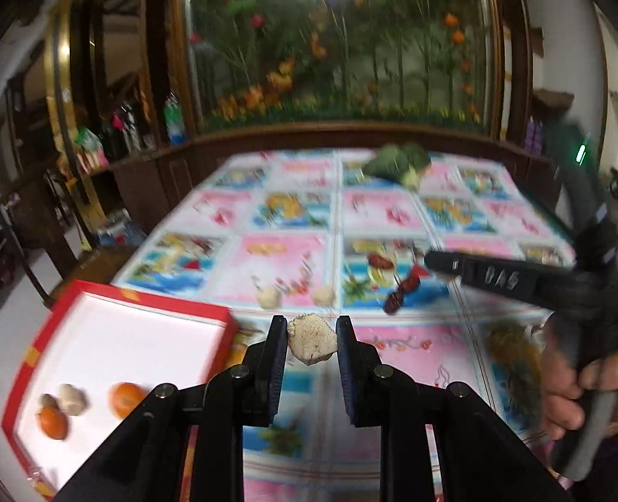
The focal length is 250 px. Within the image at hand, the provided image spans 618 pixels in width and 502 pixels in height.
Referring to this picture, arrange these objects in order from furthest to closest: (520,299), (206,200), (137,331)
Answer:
(206,200) → (137,331) → (520,299)

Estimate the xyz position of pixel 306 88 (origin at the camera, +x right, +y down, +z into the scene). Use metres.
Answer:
(-0.015, -0.873, 1.170)

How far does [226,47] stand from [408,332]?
5.104ft

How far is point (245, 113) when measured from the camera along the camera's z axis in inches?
49.04

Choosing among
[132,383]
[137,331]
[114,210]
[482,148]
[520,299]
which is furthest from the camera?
[114,210]

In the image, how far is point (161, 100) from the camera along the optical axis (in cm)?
118.4

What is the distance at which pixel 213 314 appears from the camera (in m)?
0.221

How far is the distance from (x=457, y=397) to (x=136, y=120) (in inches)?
79.18

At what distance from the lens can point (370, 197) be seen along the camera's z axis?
451 mm

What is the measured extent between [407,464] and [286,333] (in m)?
0.085

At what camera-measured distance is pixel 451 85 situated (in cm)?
105.5

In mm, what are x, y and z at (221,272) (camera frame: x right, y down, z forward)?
(-111, 27, 310)

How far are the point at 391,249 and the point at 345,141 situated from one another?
1079 mm

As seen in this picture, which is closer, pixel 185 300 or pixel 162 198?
pixel 185 300

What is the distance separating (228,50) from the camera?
40.80 inches

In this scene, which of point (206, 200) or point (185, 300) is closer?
point (185, 300)

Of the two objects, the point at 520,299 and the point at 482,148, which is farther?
the point at 482,148

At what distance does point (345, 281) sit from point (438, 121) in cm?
135.2

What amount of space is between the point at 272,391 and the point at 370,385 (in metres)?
0.032

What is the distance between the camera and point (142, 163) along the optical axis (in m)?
1.215

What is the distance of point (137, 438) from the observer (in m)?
0.042

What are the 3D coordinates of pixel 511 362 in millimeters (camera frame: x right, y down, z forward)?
(197, 107, 171)

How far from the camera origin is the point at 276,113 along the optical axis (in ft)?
4.106
